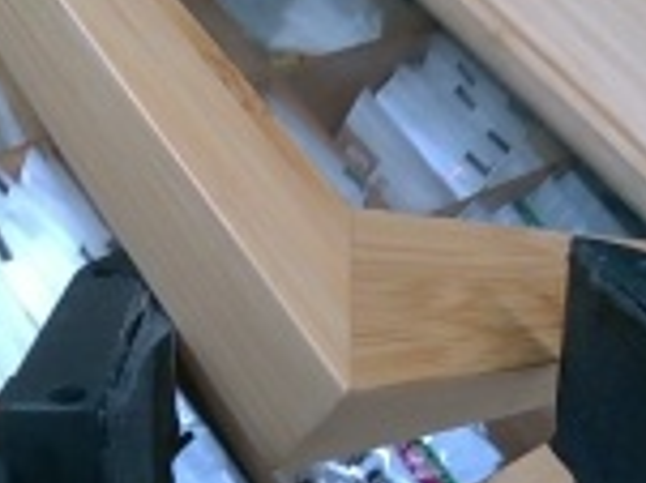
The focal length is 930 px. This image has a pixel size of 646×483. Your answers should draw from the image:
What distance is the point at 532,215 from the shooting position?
27.7 cm

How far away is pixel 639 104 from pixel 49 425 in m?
0.416

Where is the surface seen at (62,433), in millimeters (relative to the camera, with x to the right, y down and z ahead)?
(-19, 14, 68)

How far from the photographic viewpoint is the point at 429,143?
29.3cm

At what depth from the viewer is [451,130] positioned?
0.303 m

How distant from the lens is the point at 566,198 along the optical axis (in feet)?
0.923

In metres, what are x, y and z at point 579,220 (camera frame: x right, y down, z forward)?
(0.075, -0.006, 0.276)

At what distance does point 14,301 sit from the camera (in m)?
0.223

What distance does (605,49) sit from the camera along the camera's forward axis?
0.463m

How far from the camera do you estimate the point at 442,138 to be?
0.296 m

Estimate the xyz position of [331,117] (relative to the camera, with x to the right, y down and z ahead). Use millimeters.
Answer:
(2, -39, 291)

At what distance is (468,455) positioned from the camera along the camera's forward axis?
21.2cm

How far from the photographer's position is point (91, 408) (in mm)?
68
